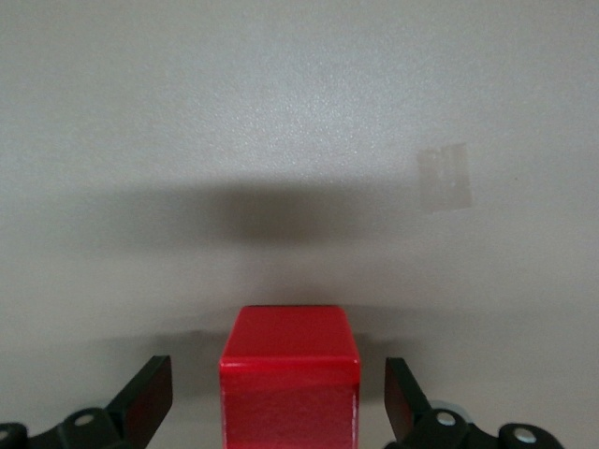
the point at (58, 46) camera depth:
6 in.
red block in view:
YES.
